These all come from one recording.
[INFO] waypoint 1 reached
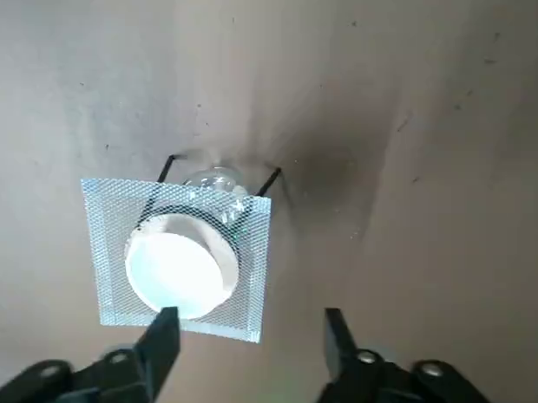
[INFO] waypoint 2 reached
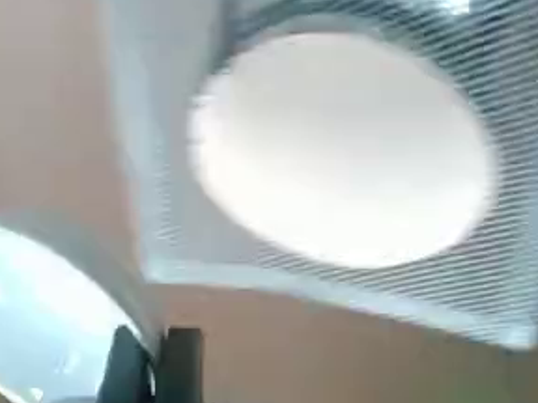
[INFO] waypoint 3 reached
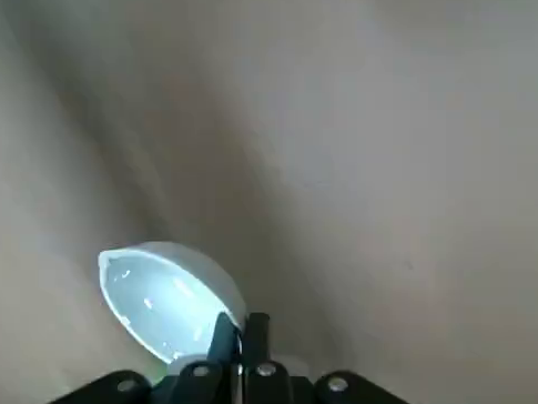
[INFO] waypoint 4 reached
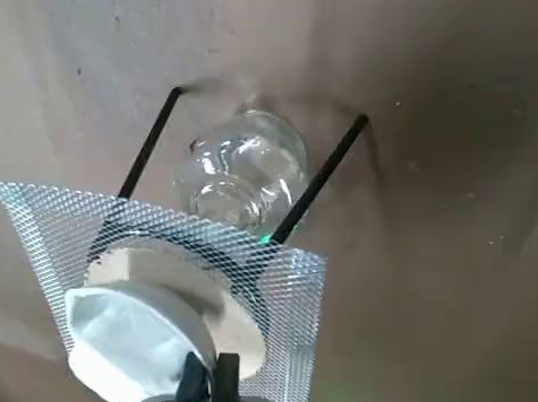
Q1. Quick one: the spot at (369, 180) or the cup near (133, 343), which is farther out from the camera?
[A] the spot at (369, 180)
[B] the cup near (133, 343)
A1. [A] the spot at (369, 180)

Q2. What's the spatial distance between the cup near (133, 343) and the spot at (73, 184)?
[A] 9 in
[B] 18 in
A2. [A] 9 in

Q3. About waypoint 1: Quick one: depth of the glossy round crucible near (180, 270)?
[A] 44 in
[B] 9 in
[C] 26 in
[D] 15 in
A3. [B] 9 in

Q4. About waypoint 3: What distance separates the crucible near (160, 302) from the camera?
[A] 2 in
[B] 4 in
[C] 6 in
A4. [C] 6 in

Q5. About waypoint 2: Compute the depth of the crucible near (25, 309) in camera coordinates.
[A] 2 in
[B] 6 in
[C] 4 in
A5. [B] 6 in

